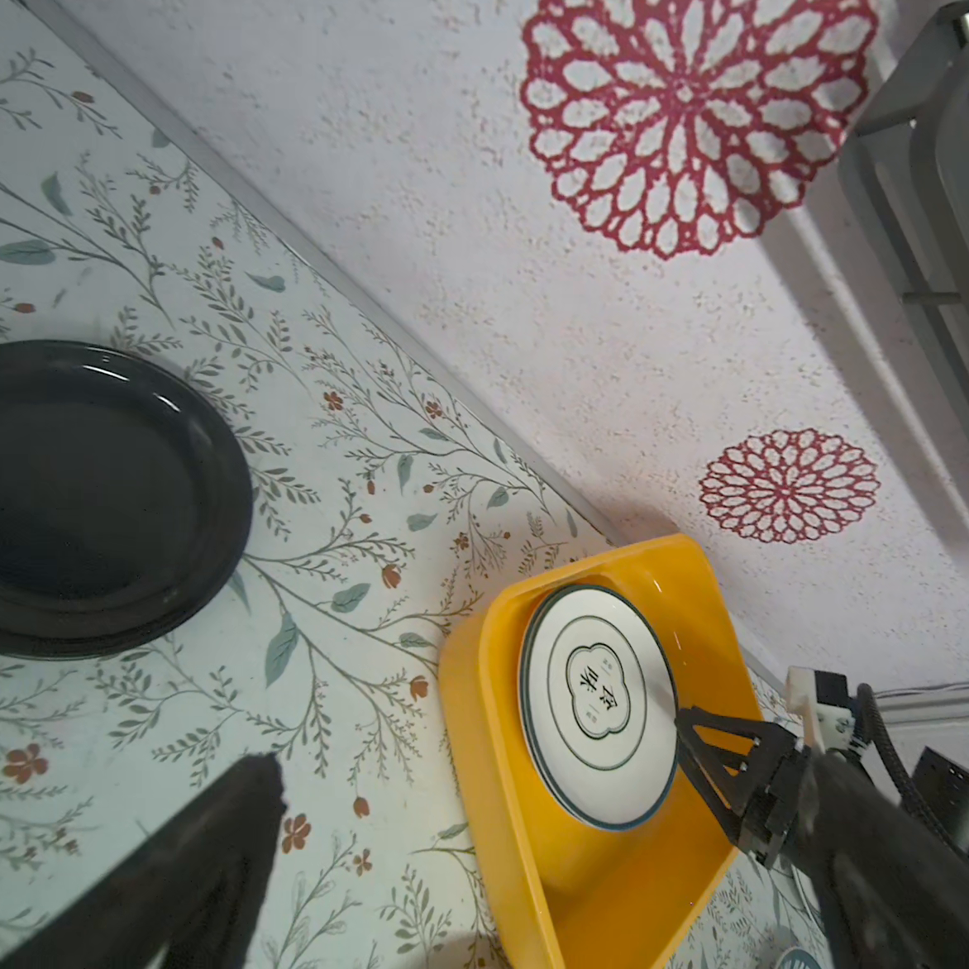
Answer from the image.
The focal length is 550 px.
Moving the shallow rectangular yellow-orange plastic bin at pixel (599, 898) toward the black plate at pixel (49, 498): up or down, as seen in the picture? Answer: up
Are the fingertips left or right of the shallow rectangular yellow-orange plastic bin at pixel (599, 898) from this viewpoint? Answer: left
When the shallow rectangular yellow-orange plastic bin at pixel (599, 898) is moved to the black plate at pixel (49, 498), does it go right or left in the photo? Answer: left
Depth from the camera, the shallow rectangular yellow-orange plastic bin at pixel (599, 898) as reference: is the black plate at pixel (49, 498) closer or farther? Answer: closer
